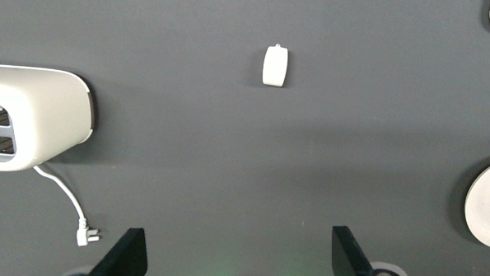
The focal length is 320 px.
From the gripper's perspective, how far above or below its aim is the white toaster, in centimetres? Up by 5 cm.
If the hand keeps moving straight where it points, how far until the fingertips are level with the white toaster, in centimetres? ~29 cm.
Left or right: which way must the jaws travel to line up with the white toaster? Left.
